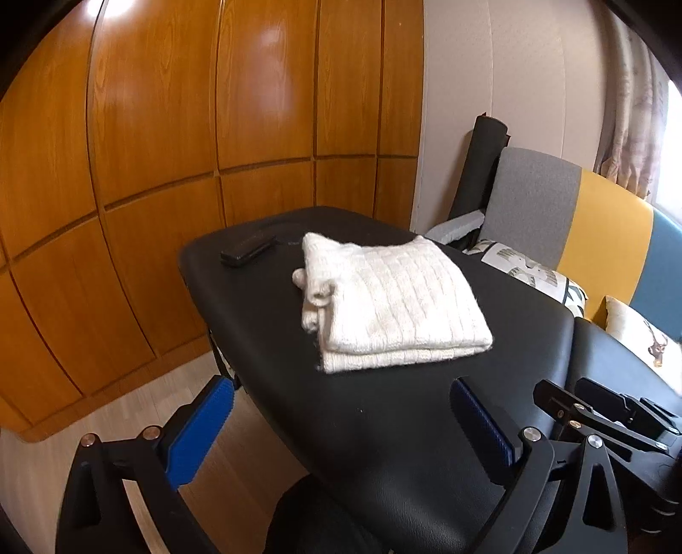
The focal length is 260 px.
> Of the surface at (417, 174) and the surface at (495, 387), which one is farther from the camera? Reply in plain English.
Of the surface at (495, 387) and the surface at (417, 174), the more remote from the camera is the surface at (417, 174).
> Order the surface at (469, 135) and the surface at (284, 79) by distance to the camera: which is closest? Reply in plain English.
Of the surface at (469, 135) and the surface at (284, 79), the one in front from the camera's view is the surface at (284, 79).
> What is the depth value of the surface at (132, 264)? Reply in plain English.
The distance between the lens and the surface at (132, 264) is 58.9cm.
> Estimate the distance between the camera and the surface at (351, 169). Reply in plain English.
From the lens, the surface at (351, 169) is about 104.7cm away.
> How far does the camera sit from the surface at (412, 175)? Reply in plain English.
Measured from the camera, the surface at (412, 175) is 138.3cm away.
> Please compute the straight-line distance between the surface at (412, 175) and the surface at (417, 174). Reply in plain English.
distance from the surface at (412, 175) to the surface at (417, 174) is roughly 5.7cm
